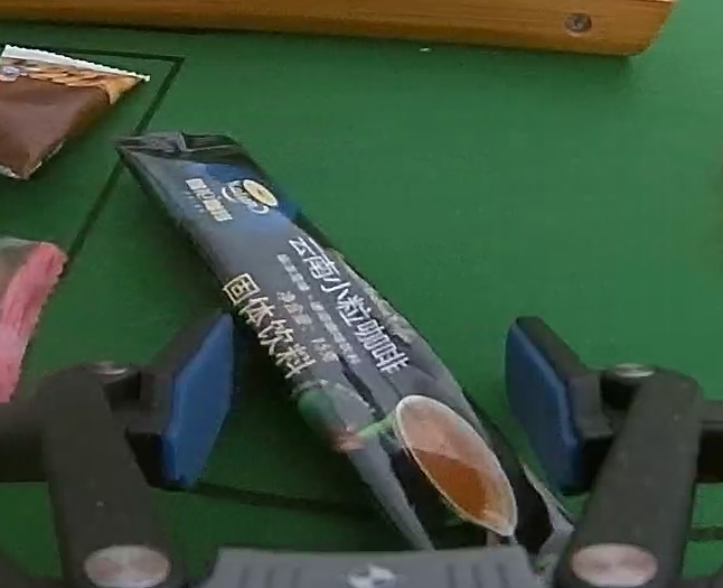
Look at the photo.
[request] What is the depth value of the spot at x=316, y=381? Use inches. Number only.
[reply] 5.1
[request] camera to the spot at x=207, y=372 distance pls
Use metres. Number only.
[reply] 0.116
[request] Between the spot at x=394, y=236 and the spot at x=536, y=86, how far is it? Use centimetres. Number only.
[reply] 8.0
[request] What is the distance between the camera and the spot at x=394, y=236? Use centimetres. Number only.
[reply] 20.3
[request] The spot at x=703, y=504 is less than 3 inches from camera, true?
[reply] No.
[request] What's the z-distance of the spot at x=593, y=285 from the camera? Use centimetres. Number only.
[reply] 19.2
